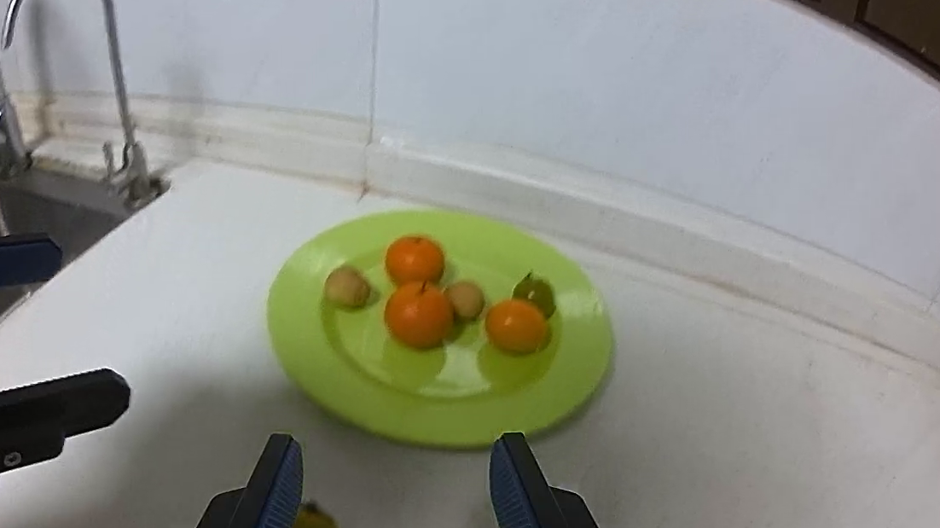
Coming at the brown-yellow fruit at x=347, y=290 from the same side as the smaller orange fruit at x=513, y=324: is that the right or left in the camera image?
1: right 2: left
1
Seen by the camera, which item is not farther right, the smaller orange fruit at x=513, y=324 or the brown-yellow fruit at x=347, y=290?
1: the brown-yellow fruit 2: the smaller orange fruit
1
